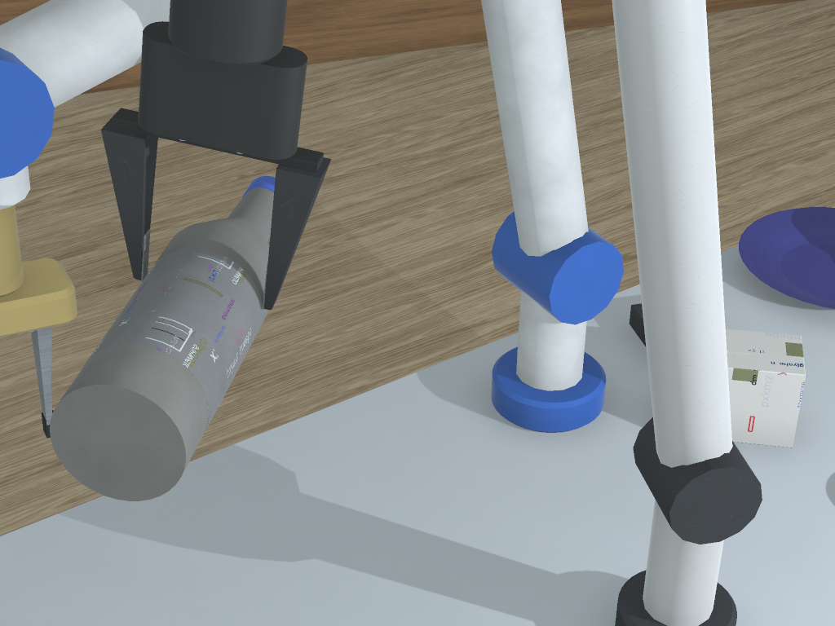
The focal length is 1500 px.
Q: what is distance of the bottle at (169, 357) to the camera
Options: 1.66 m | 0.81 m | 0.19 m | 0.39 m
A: 0.81 m
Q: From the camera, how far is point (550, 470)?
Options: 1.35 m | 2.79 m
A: 1.35 m
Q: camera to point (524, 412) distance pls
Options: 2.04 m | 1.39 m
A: 1.39 m
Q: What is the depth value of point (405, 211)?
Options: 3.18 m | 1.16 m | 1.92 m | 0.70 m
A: 3.18 m
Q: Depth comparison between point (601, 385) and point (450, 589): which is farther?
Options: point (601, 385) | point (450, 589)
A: point (601, 385)
